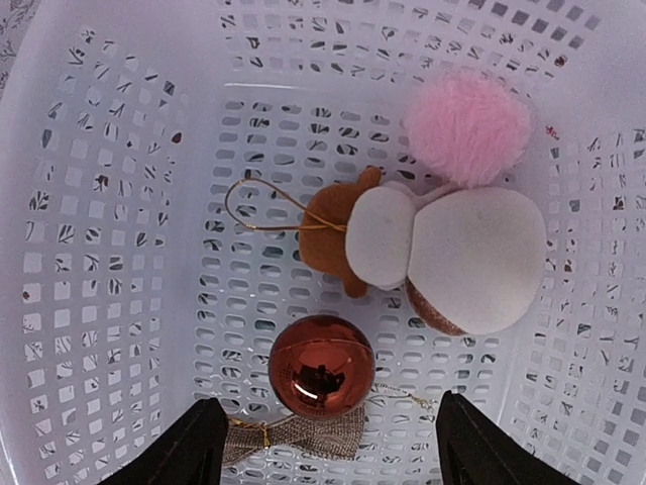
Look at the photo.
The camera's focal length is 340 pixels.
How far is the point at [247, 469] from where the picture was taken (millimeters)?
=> 174 millimeters
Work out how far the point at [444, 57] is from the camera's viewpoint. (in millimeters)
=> 143 millimeters
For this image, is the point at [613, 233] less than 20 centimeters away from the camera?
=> yes
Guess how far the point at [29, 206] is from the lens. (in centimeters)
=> 8.2 centimeters
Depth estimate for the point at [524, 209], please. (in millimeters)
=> 152 millimeters
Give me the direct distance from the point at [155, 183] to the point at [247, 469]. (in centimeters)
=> 17.0 centimeters
